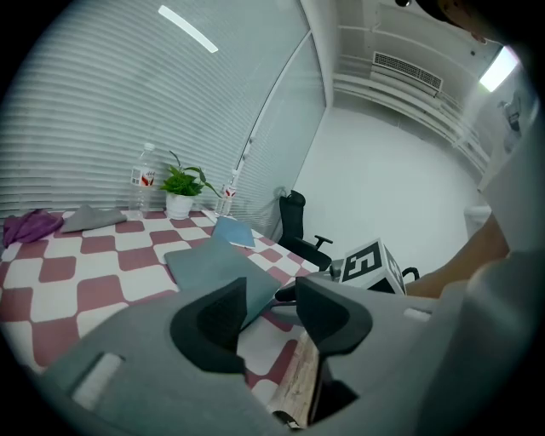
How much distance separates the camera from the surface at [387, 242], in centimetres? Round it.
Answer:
134 centimetres
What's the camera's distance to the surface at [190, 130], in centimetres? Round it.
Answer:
39 centimetres
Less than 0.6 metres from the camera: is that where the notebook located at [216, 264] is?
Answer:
yes
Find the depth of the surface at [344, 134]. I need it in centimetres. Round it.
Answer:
148 centimetres
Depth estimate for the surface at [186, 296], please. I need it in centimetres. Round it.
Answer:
6 centimetres
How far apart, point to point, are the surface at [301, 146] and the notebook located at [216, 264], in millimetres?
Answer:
1472 millimetres
